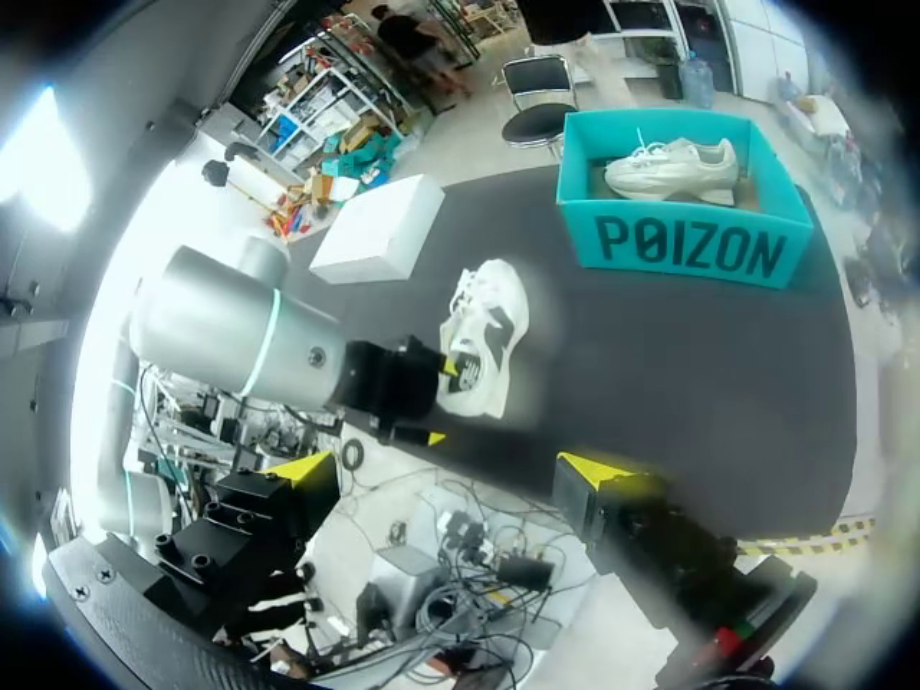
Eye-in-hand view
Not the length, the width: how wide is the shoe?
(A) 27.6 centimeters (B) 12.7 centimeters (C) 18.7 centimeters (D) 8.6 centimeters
B
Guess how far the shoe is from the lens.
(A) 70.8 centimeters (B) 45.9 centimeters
B
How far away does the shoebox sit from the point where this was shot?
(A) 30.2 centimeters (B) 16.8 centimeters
A
